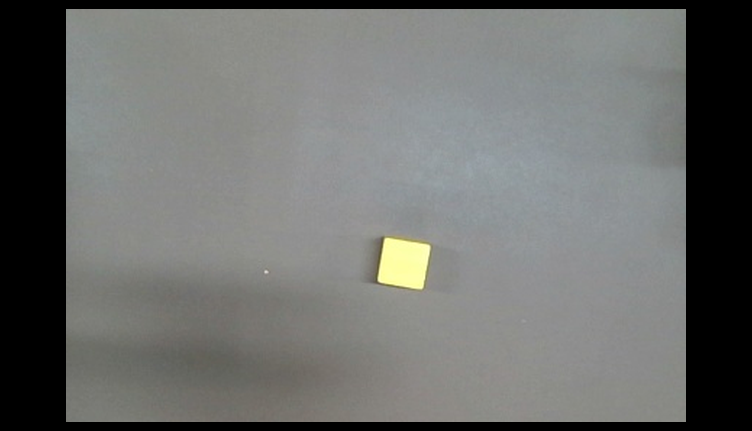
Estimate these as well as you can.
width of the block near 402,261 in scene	5.6 cm
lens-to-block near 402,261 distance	59.8 cm
